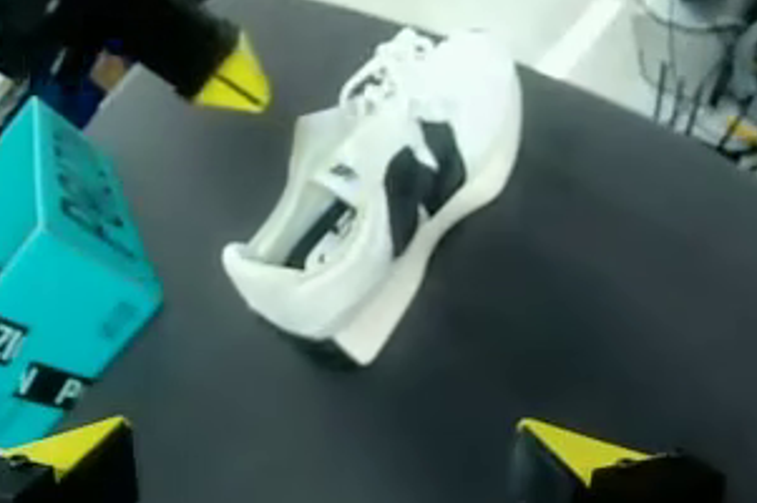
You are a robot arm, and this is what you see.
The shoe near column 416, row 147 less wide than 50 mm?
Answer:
nope
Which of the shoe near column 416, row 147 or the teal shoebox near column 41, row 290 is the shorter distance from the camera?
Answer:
the shoe
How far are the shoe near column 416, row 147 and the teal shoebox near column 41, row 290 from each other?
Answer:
351 mm
